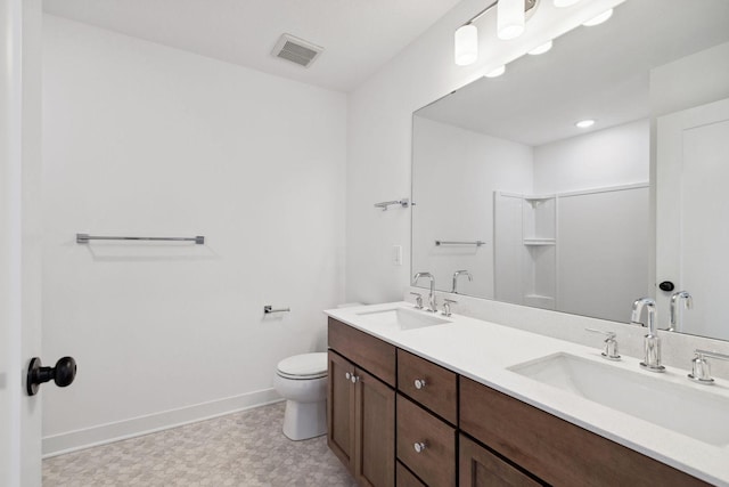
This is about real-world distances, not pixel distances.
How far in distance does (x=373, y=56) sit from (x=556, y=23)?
1241 millimetres

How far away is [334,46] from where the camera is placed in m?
2.17

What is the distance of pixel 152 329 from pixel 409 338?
177 cm

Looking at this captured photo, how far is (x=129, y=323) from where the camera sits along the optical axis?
6.84 ft

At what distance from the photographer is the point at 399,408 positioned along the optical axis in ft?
4.12

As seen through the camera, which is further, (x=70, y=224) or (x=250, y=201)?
(x=250, y=201)

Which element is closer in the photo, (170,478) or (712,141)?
(712,141)

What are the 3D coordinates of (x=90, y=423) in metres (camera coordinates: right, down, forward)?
(-1.62, 1.06, 1.98)

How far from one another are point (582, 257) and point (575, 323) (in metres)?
0.25

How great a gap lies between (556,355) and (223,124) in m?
2.38

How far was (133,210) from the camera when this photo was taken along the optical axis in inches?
82.6

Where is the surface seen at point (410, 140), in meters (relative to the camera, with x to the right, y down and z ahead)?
(0.29, -0.65, 2.12)

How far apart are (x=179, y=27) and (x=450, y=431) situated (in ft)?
8.24

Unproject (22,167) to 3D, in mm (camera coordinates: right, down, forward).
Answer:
(-571, -127, 559)

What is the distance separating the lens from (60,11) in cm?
187

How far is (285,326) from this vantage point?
8.53 ft

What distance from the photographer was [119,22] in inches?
76.9

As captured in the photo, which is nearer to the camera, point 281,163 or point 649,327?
point 649,327

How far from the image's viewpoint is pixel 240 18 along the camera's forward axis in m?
1.92

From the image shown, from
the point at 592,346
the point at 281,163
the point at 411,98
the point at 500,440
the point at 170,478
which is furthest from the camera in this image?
the point at 281,163

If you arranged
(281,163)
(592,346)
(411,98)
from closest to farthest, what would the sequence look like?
(592,346), (411,98), (281,163)

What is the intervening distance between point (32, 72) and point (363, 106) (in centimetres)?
223

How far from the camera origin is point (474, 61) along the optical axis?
1.63m
